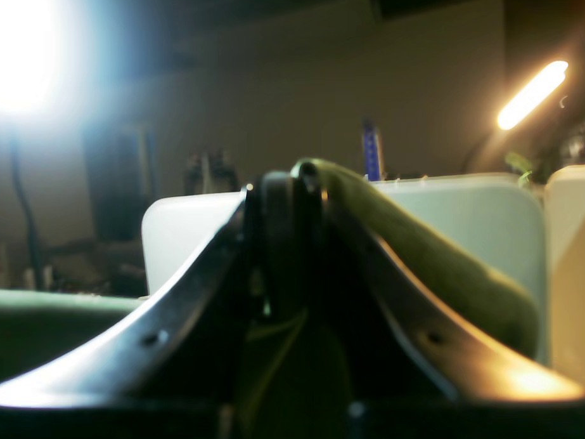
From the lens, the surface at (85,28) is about 3.17 metres away.
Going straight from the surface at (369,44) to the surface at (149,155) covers 2.22 metres.
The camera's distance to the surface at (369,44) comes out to 2.75 metres.
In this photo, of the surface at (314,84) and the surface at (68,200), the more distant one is the surface at (68,200).
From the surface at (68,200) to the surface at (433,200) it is 3.73 metres.
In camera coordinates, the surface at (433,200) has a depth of 0.51 metres.
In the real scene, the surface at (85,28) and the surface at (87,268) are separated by 2.17 metres, point to point.
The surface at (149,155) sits 3.37 metres from the camera.
